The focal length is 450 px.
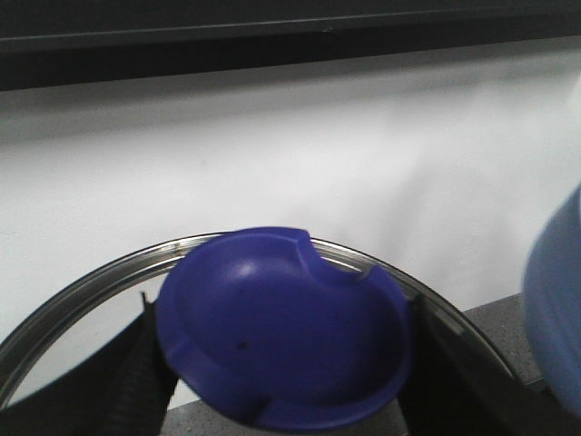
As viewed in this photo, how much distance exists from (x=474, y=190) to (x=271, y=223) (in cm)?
20.7

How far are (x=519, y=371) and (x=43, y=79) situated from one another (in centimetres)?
45.2

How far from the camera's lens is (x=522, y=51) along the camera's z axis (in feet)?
1.264

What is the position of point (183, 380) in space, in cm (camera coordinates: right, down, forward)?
(-2.2, 3.7, 9.2)

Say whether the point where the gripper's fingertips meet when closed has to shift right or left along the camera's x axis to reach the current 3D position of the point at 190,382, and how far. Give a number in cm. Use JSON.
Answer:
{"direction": "left", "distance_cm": 2.0}

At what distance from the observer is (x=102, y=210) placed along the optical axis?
0.991 feet

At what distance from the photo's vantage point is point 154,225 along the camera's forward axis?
12.63 inches

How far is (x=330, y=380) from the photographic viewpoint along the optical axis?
0.334 ft

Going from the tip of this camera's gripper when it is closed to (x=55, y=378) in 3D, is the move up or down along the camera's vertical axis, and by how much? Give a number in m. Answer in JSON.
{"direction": "down", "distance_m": 0.102}

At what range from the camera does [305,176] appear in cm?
35.5

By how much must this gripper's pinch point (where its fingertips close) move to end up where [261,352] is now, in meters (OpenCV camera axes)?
(-0.007, 0.004, -0.009)

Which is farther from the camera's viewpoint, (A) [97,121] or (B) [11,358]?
(A) [97,121]

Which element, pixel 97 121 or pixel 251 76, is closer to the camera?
pixel 97 121

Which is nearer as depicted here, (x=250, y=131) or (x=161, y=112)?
(x=161, y=112)

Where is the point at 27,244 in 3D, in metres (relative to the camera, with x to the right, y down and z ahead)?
(-0.171, 0.029, 0.293)

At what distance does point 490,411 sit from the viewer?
0.221 feet

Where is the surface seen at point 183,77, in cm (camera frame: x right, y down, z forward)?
(-6.9, -7.9, 28.9)

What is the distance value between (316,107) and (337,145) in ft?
0.123

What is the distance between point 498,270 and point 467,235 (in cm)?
8.0

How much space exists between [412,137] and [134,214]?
231 mm

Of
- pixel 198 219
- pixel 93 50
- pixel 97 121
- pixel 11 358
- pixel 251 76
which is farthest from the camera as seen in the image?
pixel 198 219

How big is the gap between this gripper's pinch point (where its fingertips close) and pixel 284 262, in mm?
19

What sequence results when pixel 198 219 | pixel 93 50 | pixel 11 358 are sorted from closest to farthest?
1. pixel 11 358
2. pixel 93 50
3. pixel 198 219

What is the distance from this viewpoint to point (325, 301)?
119 mm

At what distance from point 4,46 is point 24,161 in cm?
10.6

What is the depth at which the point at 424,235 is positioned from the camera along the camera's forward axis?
1.420 ft

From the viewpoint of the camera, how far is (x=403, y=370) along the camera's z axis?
9.8 cm
